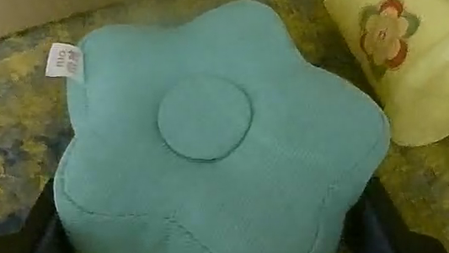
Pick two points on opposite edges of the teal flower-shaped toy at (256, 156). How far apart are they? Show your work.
Physical span ≈ 7.0 cm
Edges: (68, 101), (362, 188)
Apparent span = √((362 − 68)² + (188 − 101)²) = 307 px
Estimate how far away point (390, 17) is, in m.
0.13
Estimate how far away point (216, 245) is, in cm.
9.5
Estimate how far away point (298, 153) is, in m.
0.11
